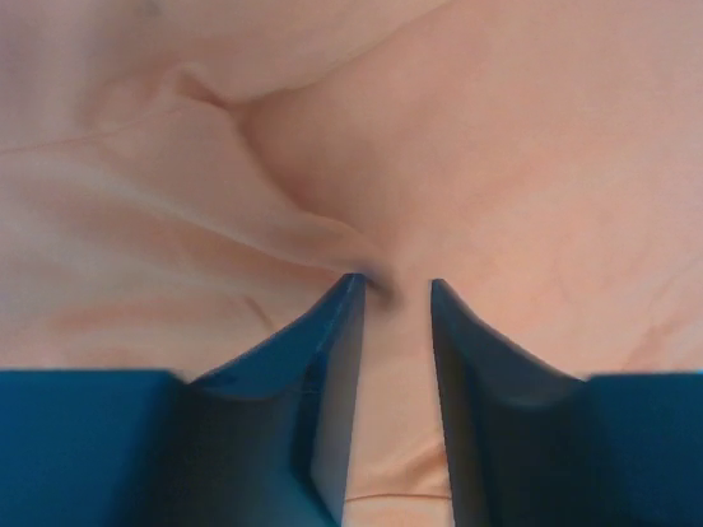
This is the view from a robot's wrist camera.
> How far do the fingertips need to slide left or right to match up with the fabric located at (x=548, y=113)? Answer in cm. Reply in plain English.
The left-right offset of the fabric located at (x=548, y=113) with respect to the end effector is 5cm right.
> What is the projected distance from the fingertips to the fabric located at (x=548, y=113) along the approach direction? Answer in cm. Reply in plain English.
The fingertips would draw level with the fabric located at (x=548, y=113) after a forward move of 6cm.
